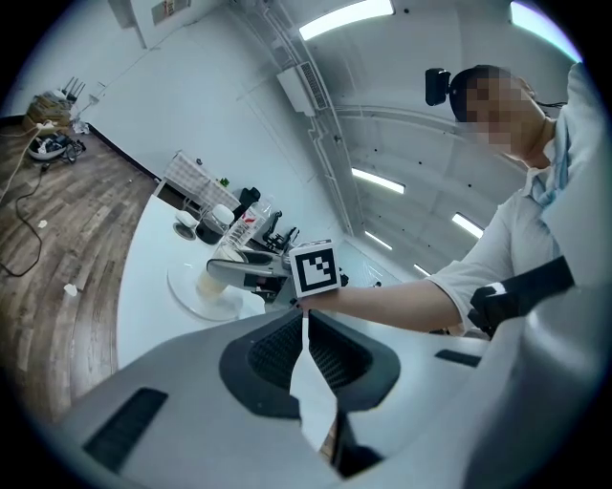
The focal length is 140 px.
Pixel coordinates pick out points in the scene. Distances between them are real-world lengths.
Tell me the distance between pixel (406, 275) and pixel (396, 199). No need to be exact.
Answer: about 119 inches
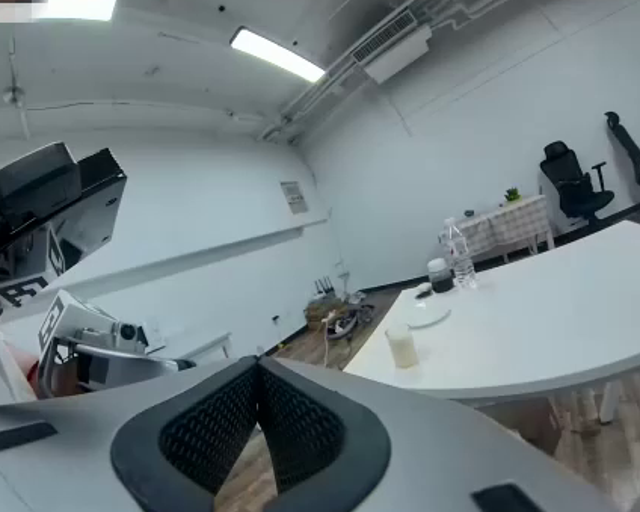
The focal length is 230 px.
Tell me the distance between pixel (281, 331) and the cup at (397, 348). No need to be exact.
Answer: about 100 inches
